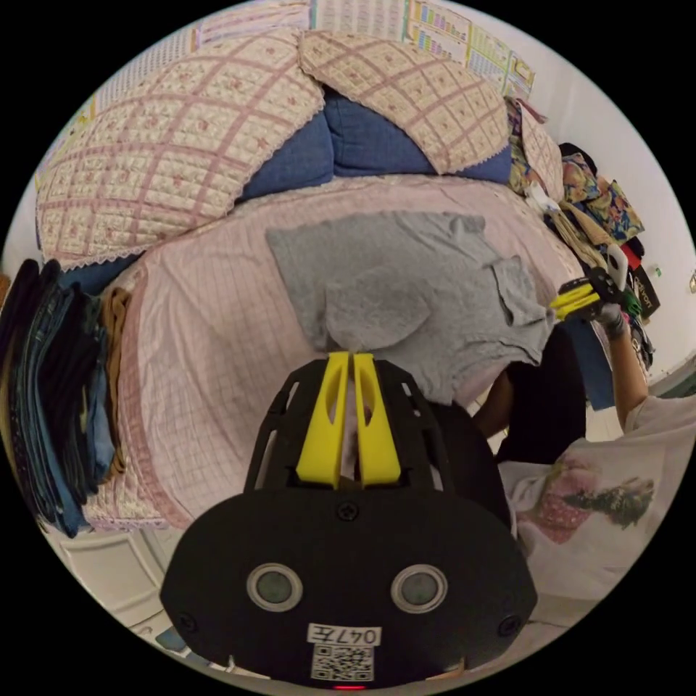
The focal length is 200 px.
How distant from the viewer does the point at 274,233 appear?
55.5cm

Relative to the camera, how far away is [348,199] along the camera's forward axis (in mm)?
674

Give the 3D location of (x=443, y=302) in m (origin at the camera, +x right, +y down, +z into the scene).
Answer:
(0.251, -0.144, 0.518)

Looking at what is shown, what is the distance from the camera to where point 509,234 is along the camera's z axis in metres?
0.727

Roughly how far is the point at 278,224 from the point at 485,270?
2.412ft

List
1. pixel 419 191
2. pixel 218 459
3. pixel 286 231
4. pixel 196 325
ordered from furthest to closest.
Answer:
pixel 419 191, pixel 286 231, pixel 196 325, pixel 218 459

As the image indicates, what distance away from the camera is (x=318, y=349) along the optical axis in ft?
1.457

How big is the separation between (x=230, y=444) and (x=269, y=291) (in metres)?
0.377

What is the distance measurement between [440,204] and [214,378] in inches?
42.46

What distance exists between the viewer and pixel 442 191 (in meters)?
0.795

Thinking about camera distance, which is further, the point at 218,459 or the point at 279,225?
the point at 279,225

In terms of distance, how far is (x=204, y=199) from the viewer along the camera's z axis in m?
0.511

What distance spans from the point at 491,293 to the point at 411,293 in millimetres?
296

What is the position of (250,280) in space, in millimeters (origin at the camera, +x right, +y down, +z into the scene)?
(-280, -203, 497)

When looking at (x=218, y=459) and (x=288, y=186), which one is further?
(x=288, y=186)

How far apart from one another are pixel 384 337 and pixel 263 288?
34.0 centimetres

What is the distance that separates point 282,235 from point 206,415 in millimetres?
548

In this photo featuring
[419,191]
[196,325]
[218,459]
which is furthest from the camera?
[419,191]

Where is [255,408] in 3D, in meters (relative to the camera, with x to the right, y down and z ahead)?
(-0.201, 0.111, 0.386)

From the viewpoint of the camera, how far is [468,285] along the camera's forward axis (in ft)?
1.808

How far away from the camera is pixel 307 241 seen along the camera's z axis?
1.841 feet

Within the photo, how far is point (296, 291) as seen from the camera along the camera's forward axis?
49.2cm

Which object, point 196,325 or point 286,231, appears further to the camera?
point 286,231
